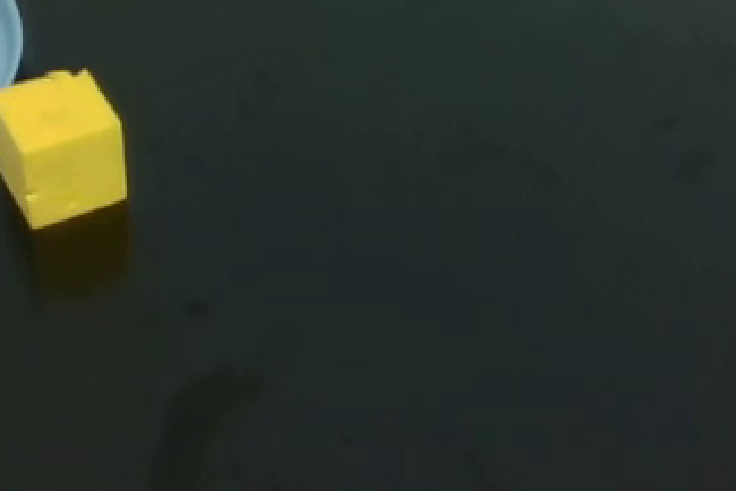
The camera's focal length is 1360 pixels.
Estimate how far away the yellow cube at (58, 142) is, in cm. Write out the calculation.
Actual size: about 4.8 cm
Opposite edges: (37, 78), (83, 215)
Apparent size = sqrt((83 - 37)^2 + (215 - 78)^2) = 145 px
Depth = focal length * actual size / apparent size = 1360 * 4.8 / 145 = 45.0 cm
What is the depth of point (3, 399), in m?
0.395
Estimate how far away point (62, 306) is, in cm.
42.2
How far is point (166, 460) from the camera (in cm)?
38.4
